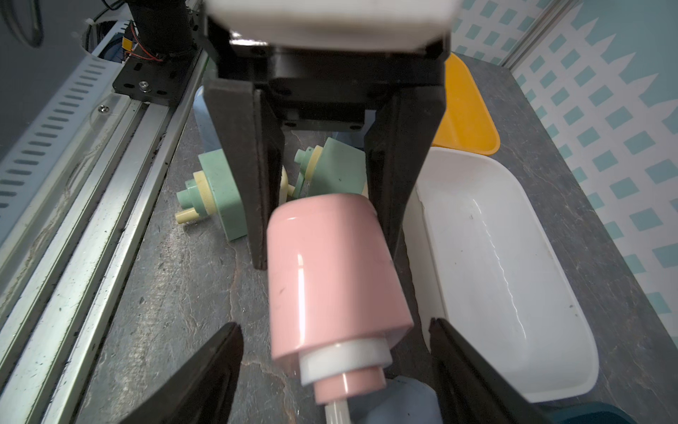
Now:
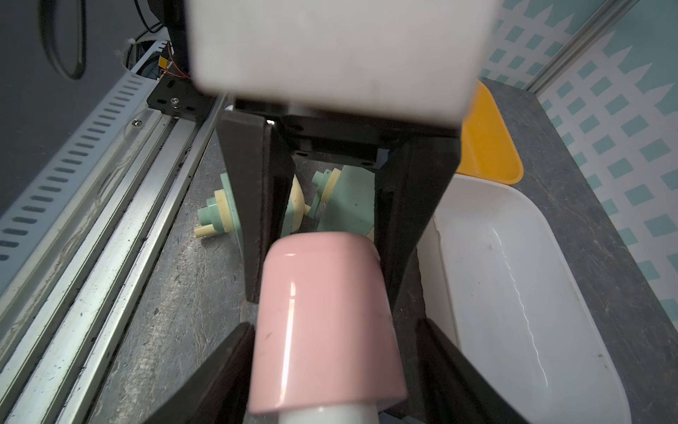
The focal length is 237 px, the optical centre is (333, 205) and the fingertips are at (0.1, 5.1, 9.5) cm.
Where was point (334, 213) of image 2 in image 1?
[319, 190]
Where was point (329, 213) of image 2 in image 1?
[314, 190]
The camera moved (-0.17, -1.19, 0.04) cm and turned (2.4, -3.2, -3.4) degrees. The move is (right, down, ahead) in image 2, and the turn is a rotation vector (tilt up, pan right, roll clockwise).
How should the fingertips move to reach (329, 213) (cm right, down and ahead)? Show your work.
In image 1: (314, 190)
Lens distortion: small, but non-square pixels can throw off triangulation
Depth: about 23.8 cm
Right of the camera = (x - centre x) * depth / focal length = (329 - 333) * 23.8 / 237 = -0.4 cm
Down from the camera = (y - centre y) * depth / focal length = (213 - 205) * 23.8 / 237 = 0.8 cm
From the fingertips = (right, down, depth) - fingertips = (-0.4, 0.8, 23.8) - (0.1, 5.1, 9.5) = (-0.5, -4.3, 14.3) cm
Is that point where the fingertips would close? no
